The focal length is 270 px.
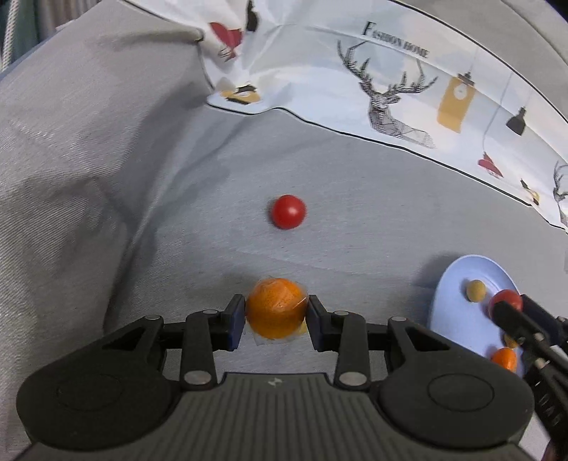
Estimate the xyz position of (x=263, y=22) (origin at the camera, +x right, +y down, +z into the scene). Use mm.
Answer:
(-22, -341, 316)

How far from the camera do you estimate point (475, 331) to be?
232 millimetres

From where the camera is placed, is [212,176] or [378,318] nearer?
[378,318]

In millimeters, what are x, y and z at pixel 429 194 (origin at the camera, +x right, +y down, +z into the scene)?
(209, -59, 317)

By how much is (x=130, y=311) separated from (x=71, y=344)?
0.250ft

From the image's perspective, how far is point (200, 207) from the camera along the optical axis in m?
0.253

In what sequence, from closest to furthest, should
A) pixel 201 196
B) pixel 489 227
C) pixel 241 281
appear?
pixel 241 281, pixel 201 196, pixel 489 227

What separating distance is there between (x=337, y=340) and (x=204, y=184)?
0.218 metres

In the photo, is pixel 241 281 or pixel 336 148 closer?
pixel 241 281

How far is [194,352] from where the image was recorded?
0.236 ft

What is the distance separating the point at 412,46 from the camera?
0.321m

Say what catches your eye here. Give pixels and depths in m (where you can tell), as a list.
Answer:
- small orange fruit (504, 358)
- small tan fruit (476, 290): 0.240 m
- white printed cloth (391, 78): 0.381 m

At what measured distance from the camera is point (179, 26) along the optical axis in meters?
0.186

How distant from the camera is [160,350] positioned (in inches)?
3.17

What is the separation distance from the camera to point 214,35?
0.775ft

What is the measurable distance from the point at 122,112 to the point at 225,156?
14.4cm

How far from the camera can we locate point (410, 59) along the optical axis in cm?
34.2

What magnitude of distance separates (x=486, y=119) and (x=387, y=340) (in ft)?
1.826
